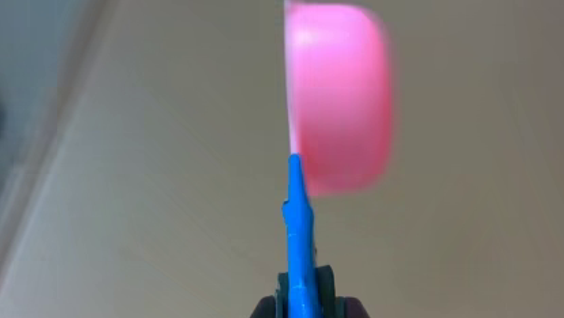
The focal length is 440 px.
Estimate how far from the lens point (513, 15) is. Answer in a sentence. The depth of point (513, 15) is 37.3 cm.
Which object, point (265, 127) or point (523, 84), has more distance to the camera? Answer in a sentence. For point (265, 127) versus point (523, 84), the deeper object is point (265, 127).
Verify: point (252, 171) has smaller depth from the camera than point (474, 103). No
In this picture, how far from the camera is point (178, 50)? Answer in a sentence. Relative to the camera, point (178, 50) sits at a depth of 44.5 cm.
